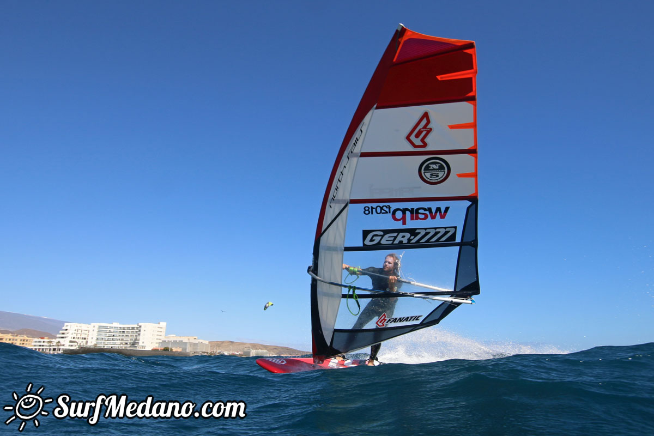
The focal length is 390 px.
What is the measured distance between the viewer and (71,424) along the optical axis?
399cm

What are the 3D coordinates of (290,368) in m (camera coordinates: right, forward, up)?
(-0.77, 8.18, -3.19)

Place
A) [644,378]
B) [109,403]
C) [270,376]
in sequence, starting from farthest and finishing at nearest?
[270,376]
[644,378]
[109,403]

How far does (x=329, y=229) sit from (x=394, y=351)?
3.16 m

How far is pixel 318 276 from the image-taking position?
748 centimetres

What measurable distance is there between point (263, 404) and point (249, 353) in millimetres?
73992

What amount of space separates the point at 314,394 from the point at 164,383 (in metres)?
2.63

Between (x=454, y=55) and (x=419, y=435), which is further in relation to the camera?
(x=454, y=55)

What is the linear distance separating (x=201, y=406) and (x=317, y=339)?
3.23 meters

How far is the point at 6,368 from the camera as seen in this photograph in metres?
6.52

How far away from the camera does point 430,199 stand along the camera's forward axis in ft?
22.4

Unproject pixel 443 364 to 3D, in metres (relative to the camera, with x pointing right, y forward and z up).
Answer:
(2.21, 7.28, -2.77)

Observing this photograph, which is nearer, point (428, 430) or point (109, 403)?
point (428, 430)

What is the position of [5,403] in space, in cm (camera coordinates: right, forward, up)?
(-383, 459, -221)

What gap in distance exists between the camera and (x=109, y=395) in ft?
17.0

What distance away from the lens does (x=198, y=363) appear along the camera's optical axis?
1225 cm

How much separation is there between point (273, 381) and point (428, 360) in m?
3.33

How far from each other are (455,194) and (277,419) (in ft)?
15.2

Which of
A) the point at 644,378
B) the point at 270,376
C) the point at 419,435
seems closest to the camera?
the point at 419,435

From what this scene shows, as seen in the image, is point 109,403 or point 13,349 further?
point 13,349

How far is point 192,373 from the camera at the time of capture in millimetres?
7660

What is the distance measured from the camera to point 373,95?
267 inches

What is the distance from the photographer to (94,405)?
4660mm
